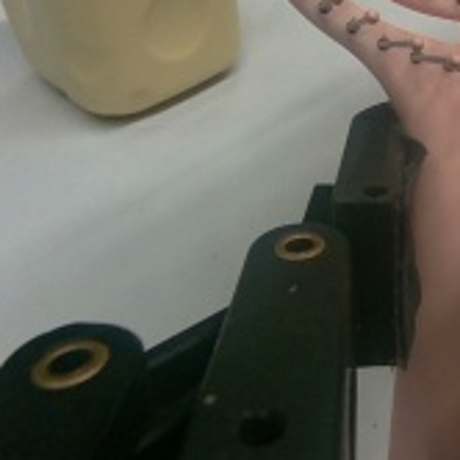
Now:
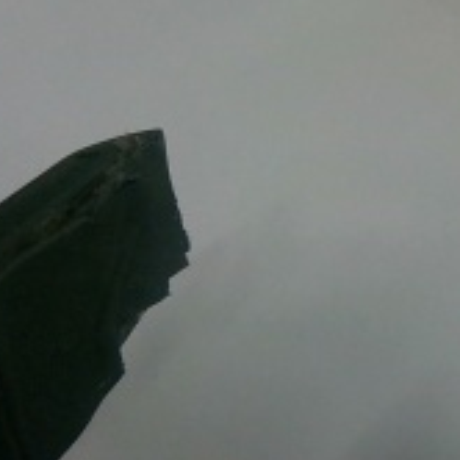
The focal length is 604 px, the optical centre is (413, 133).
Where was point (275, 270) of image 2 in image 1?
out of view
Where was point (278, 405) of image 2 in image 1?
out of view
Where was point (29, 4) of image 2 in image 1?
out of view
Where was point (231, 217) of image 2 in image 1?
out of view
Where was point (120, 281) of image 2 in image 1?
on the gripper
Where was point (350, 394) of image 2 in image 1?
out of view
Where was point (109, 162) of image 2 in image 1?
on the gripper
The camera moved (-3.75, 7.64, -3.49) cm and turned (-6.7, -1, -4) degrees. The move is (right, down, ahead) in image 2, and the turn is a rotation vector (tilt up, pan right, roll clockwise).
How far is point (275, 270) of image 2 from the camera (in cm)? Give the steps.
In image 1: out of view, so can't triangulate
Depth by eye ~ 16.4 cm
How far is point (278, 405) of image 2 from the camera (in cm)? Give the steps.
In image 1: out of view, so can't triangulate
Depth by eye ~ 14.0 cm
